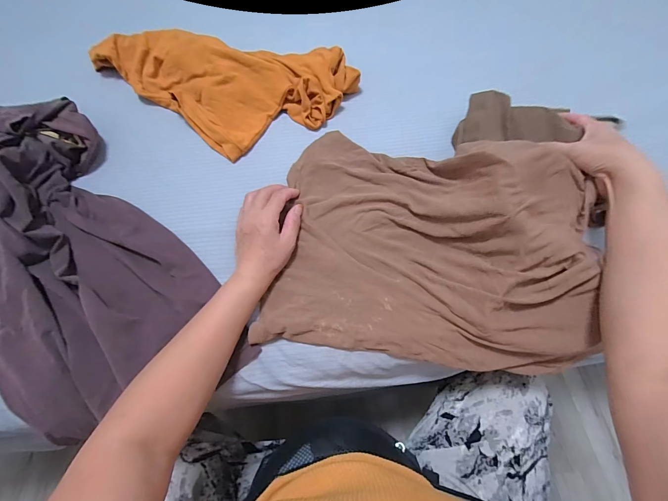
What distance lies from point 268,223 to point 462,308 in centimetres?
25.4

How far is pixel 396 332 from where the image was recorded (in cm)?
38.4

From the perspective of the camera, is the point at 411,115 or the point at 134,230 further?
the point at 411,115

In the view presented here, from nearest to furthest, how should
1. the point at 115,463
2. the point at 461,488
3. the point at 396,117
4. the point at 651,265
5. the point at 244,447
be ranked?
the point at 115,463 < the point at 651,265 < the point at 461,488 < the point at 244,447 < the point at 396,117

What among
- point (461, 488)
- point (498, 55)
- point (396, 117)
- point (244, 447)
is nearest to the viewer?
point (461, 488)

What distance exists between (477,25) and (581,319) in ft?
2.46

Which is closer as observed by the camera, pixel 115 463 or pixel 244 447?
pixel 115 463

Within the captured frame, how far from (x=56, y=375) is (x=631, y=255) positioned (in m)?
0.62

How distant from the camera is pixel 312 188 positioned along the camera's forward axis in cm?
44.7

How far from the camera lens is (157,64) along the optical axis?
527 mm

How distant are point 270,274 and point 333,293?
0.08 metres

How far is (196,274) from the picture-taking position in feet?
1.36

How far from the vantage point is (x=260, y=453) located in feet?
1.65

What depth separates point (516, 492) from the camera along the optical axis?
1.340ft

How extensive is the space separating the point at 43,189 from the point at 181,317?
0.28 m

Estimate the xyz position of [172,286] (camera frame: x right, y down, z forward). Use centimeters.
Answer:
(-20.5, 4.6, 40.3)

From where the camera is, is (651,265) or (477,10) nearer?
(651,265)

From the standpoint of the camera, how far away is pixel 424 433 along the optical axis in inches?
19.09

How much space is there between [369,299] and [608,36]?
75.2 centimetres

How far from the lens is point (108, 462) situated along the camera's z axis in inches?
9.64

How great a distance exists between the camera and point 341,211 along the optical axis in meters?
0.43

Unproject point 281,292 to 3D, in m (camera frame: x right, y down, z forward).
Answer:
(-0.067, 0.054, 0.408)

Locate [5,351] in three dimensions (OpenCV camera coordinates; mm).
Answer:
(-383, 117, 368)
